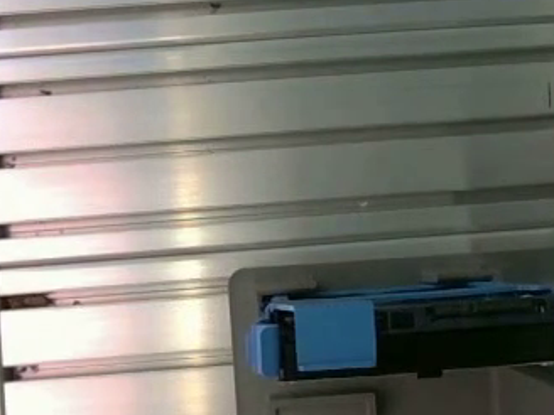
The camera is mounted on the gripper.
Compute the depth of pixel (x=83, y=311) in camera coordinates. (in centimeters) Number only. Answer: 37.9
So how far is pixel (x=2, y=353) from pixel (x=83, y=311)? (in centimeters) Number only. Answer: 5.1
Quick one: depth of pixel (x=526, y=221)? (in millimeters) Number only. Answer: 377
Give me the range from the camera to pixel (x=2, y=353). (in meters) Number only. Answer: 0.377
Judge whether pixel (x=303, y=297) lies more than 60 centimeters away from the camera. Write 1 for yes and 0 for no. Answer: 0
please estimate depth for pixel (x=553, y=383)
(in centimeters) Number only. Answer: 28.4
